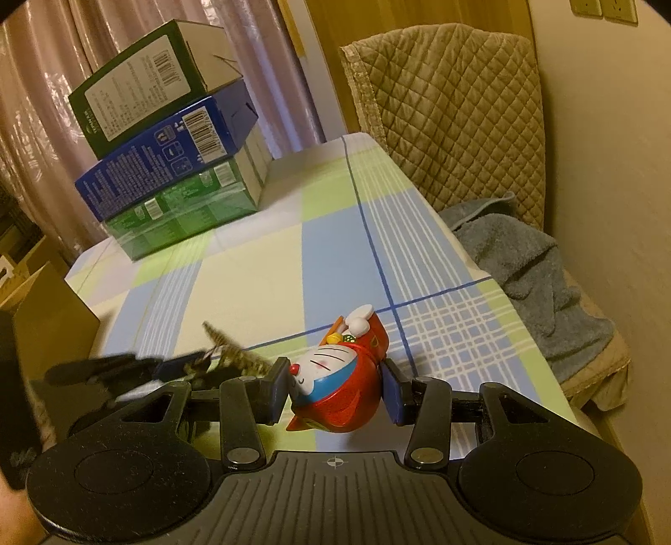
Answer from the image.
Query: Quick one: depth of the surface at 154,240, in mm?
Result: 452 mm
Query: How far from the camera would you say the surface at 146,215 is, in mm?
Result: 419 mm
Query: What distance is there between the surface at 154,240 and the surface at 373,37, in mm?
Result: 518 mm
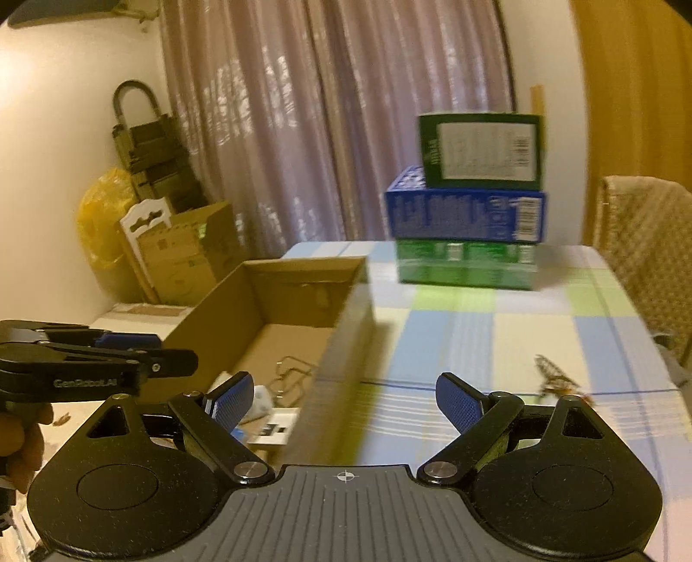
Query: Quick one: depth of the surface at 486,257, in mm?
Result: 530 mm
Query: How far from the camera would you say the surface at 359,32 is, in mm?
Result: 1118 mm
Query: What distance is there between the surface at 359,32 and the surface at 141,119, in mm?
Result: 1361 mm
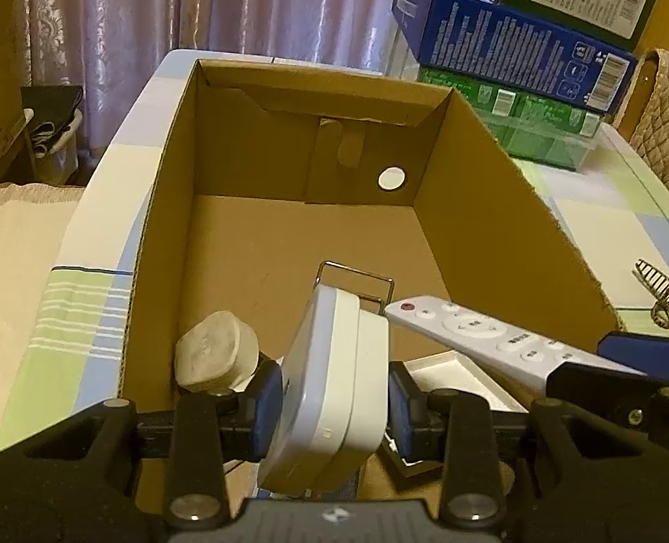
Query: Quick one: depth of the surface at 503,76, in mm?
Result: 492 mm
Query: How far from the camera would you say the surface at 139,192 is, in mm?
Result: 397 mm
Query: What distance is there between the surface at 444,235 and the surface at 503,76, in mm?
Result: 245 mm
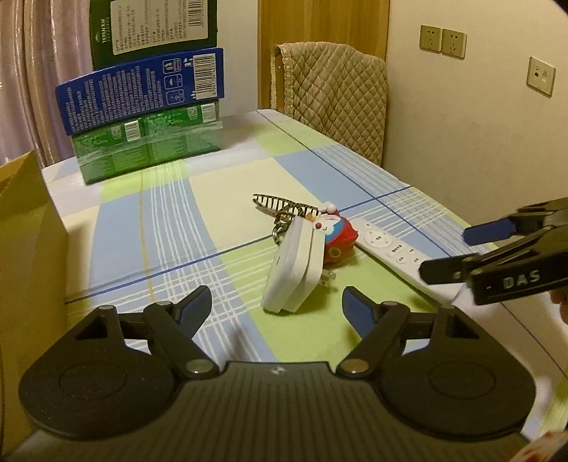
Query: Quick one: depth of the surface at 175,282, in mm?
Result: 234 mm
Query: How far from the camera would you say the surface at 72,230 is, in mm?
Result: 285 mm
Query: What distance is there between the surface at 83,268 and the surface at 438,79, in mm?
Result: 976 mm
